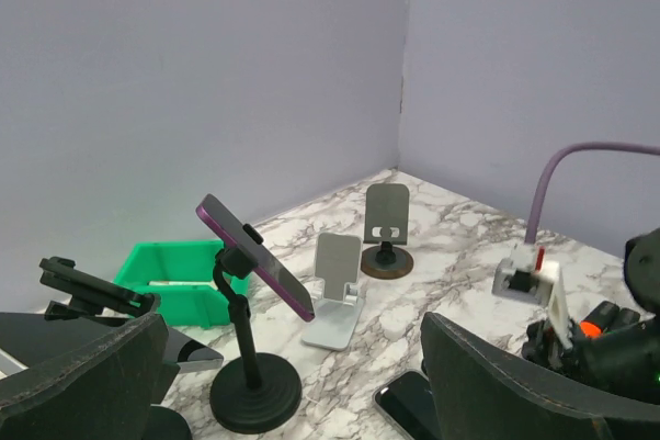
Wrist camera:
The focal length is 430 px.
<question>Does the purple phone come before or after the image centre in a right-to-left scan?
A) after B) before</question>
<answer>A)</answer>
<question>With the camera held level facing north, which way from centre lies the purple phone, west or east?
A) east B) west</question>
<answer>B)</answer>
